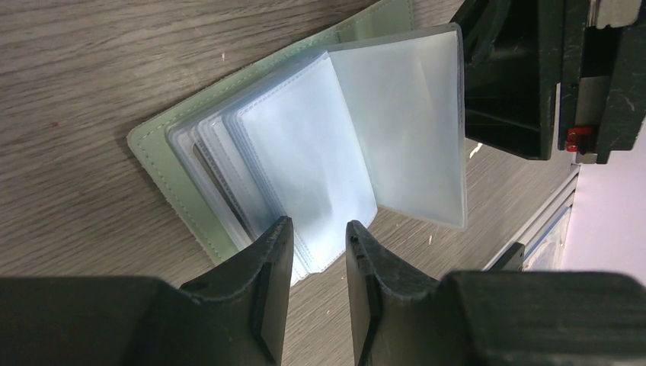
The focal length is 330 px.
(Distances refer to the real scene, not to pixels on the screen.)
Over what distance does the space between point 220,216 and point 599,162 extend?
0.152m

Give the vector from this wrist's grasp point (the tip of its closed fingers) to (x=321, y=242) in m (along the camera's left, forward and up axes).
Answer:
(-0.002, 0.017, -0.011)

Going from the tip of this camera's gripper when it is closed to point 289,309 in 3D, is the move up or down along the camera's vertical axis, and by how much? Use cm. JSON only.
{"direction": "down", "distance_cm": 5.4}

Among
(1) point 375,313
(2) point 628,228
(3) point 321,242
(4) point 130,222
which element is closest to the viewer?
(1) point 375,313

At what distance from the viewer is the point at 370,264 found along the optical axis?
0.290 feet

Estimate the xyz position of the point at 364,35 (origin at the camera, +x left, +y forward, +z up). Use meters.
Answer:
(-0.022, 0.170, 0.078)

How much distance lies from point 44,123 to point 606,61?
0.569 feet

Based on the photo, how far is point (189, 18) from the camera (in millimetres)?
118

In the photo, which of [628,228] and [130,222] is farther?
[628,228]

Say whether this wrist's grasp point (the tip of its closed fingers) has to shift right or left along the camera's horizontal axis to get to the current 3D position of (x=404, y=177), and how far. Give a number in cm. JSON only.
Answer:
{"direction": "right", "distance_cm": 4.3}

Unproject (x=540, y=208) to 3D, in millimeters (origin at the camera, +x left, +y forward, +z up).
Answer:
(-297, 446, -32)

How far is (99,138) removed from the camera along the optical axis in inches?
4.33

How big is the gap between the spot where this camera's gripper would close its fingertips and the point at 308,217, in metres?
0.009

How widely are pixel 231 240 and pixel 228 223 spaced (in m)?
0.013

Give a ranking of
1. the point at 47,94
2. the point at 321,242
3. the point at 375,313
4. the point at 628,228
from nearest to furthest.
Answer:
the point at 375,313 → the point at 47,94 → the point at 321,242 → the point at 628,228

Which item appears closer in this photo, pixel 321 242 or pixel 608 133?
pixel 608 133

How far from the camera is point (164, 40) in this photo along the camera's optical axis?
0.115 meters

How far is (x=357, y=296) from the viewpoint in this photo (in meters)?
0.092

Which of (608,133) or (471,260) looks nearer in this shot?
(608,133)

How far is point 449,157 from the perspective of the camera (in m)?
0.139

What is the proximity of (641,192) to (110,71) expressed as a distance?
64.7 cm

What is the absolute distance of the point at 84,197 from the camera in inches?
4.40

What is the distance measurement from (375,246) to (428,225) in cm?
17.5

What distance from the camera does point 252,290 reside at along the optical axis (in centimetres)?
6.9

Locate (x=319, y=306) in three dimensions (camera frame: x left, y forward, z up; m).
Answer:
(0.002, 0.206, -0.076)

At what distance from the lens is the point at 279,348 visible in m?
0.104
